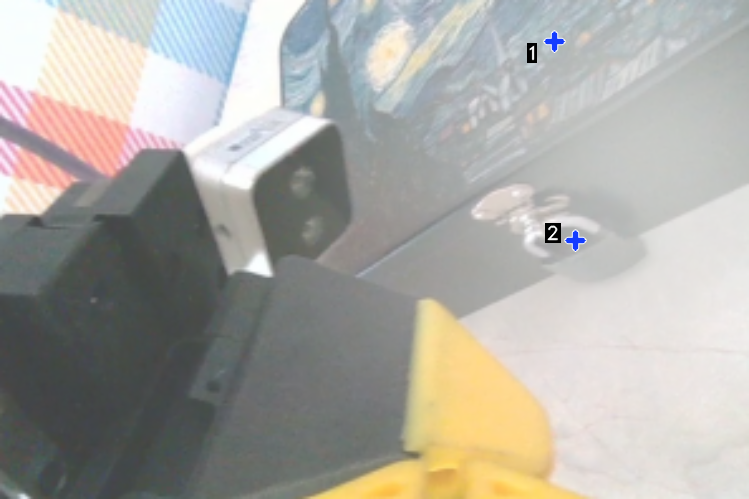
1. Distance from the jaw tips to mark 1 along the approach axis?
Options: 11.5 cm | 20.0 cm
11.5 cm
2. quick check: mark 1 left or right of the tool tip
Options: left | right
right
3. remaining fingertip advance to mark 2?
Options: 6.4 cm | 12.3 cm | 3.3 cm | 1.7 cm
12.3 cm
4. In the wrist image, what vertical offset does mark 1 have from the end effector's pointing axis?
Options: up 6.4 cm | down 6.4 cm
up 6.4 cm
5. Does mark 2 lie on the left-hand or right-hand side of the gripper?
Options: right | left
right
